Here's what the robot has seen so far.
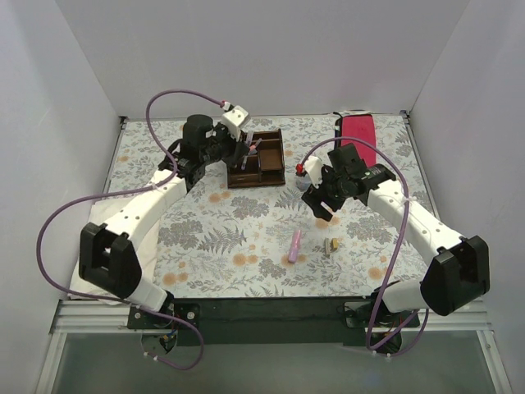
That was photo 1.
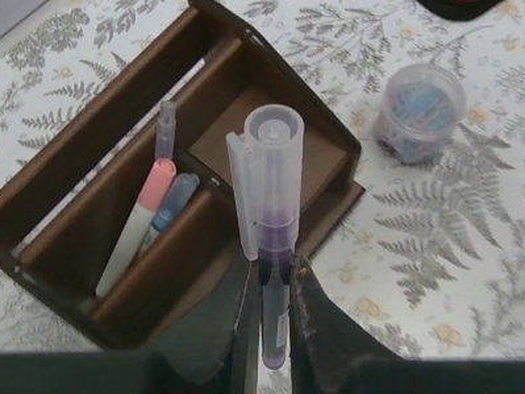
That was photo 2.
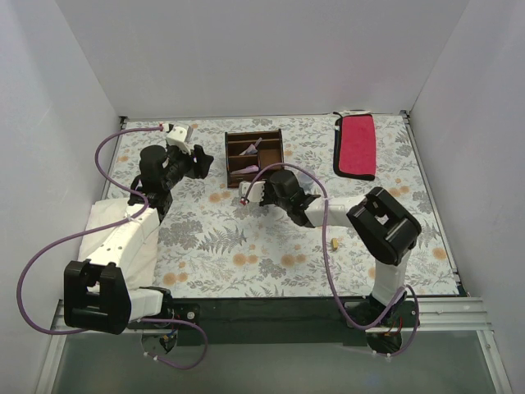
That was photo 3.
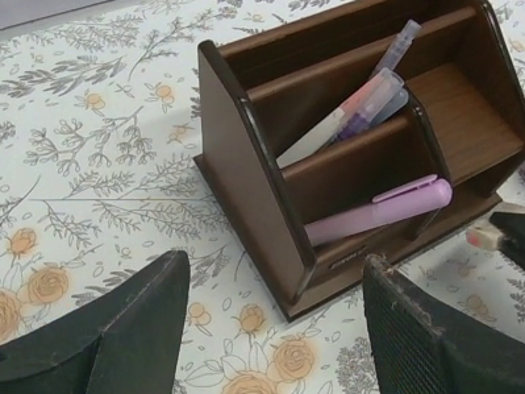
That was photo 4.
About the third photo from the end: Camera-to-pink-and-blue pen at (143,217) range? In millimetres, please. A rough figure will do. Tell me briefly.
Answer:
Looks like 294 millimeters.
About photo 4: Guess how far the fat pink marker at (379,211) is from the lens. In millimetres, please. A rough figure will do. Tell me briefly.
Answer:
It's about 311 millimeters away.
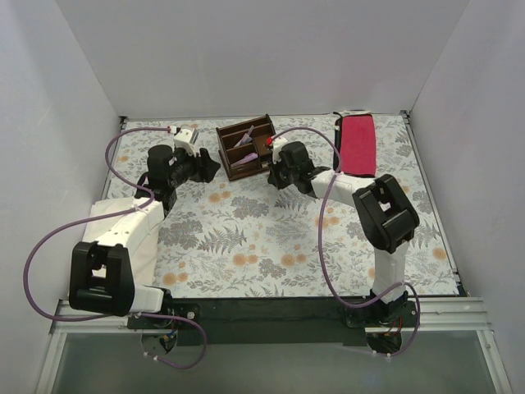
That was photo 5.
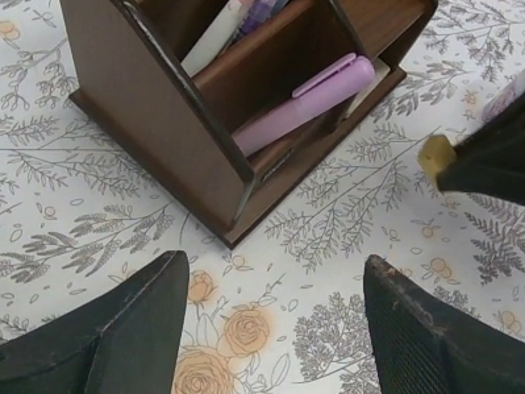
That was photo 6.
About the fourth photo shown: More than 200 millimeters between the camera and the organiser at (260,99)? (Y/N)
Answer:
Y
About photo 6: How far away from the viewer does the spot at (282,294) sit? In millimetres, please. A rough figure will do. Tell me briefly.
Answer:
Around 326 millimeters.
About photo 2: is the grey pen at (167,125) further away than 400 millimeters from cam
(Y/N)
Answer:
N
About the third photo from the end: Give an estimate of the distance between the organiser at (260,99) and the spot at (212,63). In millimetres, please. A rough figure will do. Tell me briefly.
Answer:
~33 millimeters
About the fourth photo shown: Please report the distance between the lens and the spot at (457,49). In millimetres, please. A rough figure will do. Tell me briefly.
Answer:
356 millimeters.
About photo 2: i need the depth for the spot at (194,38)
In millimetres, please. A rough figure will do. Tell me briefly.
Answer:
Somewhere near 318 millimeters.
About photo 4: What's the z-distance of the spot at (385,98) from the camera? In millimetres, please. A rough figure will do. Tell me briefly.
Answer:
Maybe 294 millimeters.
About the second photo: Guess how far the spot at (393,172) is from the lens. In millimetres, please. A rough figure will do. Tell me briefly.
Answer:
The camera is 406 millimeters from the spot at (393,172).
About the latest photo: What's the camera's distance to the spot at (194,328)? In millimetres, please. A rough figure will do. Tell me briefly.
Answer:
Close to 308 millimeters.
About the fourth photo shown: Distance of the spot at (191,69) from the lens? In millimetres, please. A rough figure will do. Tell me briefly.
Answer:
About 460 millimeters.
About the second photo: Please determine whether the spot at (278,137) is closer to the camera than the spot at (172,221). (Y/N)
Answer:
Y
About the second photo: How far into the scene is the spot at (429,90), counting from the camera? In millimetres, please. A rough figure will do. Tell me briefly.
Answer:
Estimated at 370 millimeters.
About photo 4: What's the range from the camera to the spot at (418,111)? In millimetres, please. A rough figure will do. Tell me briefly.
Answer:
It's roughly 309 millimeters from the lens.
